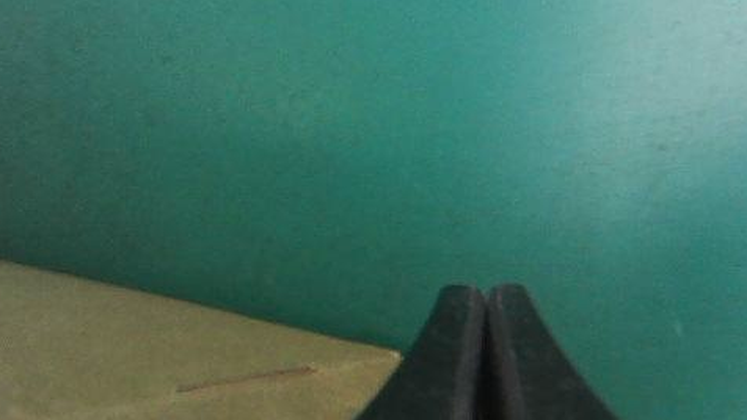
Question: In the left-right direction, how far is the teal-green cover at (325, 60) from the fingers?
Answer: 2 in left

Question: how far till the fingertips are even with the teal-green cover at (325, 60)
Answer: About 7 in

